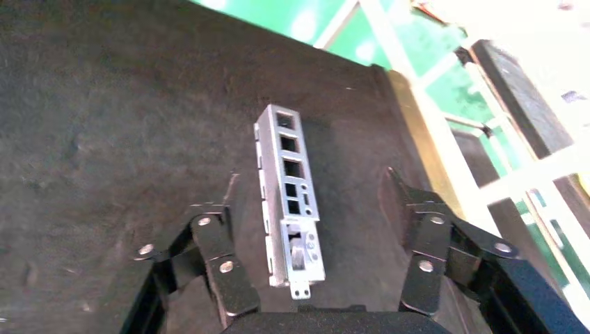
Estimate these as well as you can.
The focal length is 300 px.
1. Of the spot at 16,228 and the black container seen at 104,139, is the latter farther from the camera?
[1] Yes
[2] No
1
